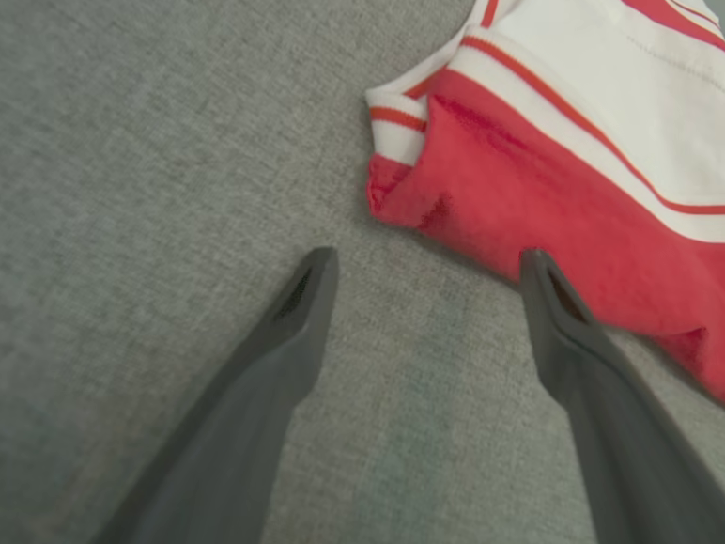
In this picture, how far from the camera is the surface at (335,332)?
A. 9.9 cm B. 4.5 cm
A

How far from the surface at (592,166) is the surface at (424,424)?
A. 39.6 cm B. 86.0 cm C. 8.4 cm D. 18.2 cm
C

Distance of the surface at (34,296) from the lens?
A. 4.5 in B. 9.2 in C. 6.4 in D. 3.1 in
D

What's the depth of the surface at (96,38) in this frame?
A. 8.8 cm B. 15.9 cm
A

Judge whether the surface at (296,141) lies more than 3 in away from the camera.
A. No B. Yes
B

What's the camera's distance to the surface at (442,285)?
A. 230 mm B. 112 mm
B

